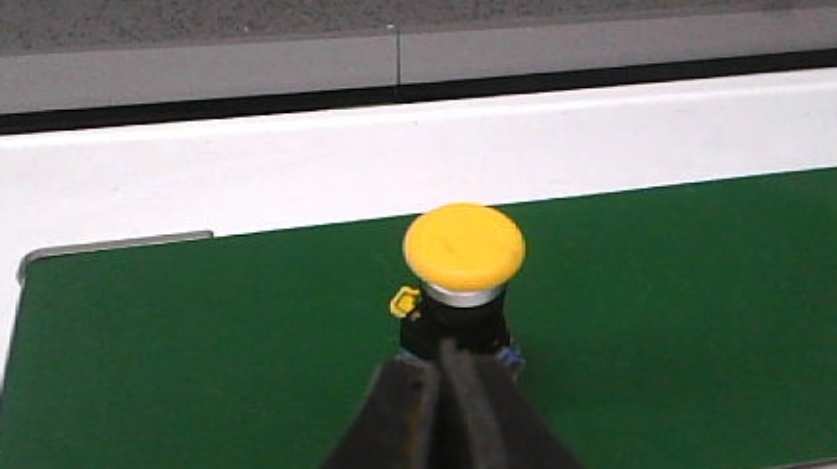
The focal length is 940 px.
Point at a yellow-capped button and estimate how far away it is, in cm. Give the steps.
Position in the image: (464, 246)
Edge pixels: (405, 246), (524, 246)
Apparent size = 524 - 405 = 119 px
Real size ~ 3.9 cm
Distance = focal length * real size / apparent size = 940 * 3.9 / 119 = 30.8 cm
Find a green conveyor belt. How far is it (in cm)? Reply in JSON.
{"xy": [782, 320], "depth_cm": 37.4}
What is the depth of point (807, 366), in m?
0.356
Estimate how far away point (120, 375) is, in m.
0.352
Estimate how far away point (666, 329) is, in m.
0.370
